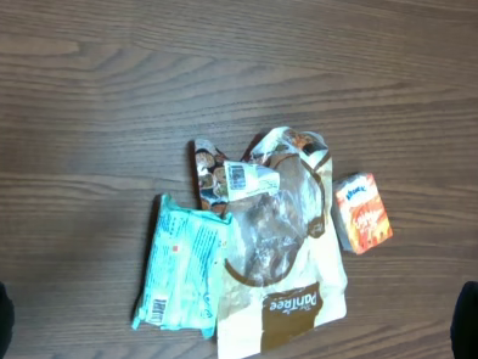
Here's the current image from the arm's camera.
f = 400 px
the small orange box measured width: 5.5 cm
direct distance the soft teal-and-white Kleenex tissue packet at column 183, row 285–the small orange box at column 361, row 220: 19.7 cm
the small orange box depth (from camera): 41.3 cm
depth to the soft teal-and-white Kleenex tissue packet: 36.3 cm
